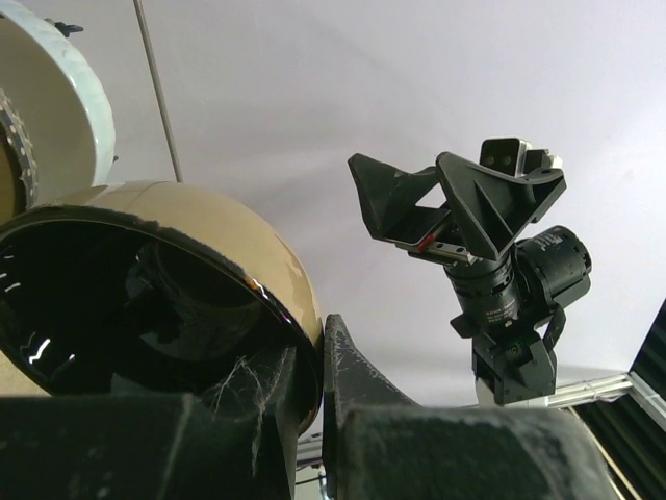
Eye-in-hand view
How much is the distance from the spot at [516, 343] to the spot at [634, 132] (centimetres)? 43.8cm
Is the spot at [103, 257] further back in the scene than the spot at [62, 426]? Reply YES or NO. YES
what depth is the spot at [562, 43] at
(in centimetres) 50.6cm
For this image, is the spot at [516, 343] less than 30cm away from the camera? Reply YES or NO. NO
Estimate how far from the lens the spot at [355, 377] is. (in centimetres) 8.6cm
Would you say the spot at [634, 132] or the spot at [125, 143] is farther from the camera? The spot at [634, 132]
